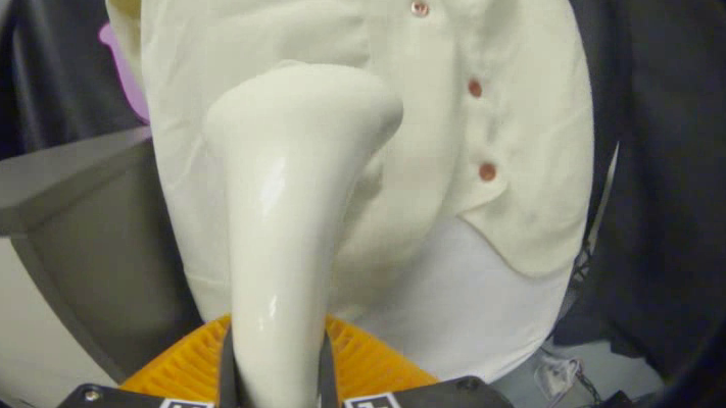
The picture puts the grey cabinet at (28, 236) at a depth of 3.6 inches.
The picture puts the steamer at (288, 206) at a depth of 4.6 inches.
The picture puts the shirt at (334, 53) at a depth of 8.2 inches.
The picture puts the spot at (424, 250) at a depth of 10.5 inches.
The picture puts the spot at (431, 39) at a depth of 8.6 inches.
The picture puts the spot at (29, 51) at a depth of 13.3 inches.
From the viewpoint of this photo, the spot at (216, 312) is 10.0 inches away.
Of the spot at (326, 243) and the spot at (138, 234), the one nearer the lens is the spot at (326, 243).
